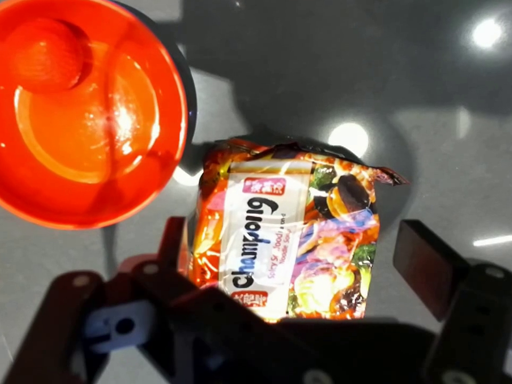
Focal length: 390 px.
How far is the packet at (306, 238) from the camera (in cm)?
28.0
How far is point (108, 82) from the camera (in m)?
0.271
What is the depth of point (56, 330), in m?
0.088
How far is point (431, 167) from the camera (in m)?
0.306
